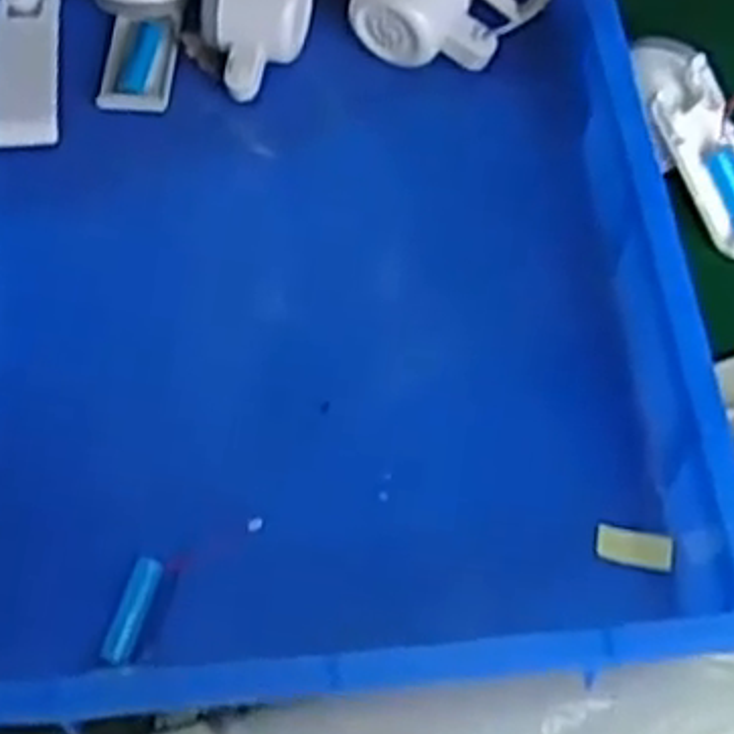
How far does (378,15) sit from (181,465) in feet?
0.94

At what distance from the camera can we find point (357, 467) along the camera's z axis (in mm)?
634

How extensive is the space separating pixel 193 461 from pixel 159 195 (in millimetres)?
161

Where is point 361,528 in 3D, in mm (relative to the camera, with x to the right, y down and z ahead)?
(-3, 76, 617)

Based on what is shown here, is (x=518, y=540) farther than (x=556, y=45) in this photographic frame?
No

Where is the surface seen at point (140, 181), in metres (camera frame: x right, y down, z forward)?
(-0.125, -0.102, 0.705)

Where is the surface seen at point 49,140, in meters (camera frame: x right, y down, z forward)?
(-0.178, -0.126, 0.711)

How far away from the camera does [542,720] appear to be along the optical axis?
0.57 m

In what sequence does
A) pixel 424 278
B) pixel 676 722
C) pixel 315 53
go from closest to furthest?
pixel 676 722 → pixel 424 278 → pixel 315 53

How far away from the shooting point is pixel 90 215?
687 millimetres

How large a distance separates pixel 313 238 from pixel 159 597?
0.21 m

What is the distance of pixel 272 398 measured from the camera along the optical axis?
0.65 meters

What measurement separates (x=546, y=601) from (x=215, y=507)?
0.523ft

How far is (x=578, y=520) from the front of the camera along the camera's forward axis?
613 mm

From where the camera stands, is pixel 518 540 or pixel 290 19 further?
pixel 290 19

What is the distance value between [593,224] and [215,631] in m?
0.29

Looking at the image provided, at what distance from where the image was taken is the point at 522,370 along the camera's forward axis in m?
0.65

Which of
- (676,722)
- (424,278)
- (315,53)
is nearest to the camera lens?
(676,722)

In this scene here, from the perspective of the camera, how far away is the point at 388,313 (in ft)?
2.19

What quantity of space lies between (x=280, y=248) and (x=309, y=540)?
16.3cm

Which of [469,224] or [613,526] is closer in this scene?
[613,526]

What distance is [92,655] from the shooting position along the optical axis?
0.57 metres

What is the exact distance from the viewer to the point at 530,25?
729mm
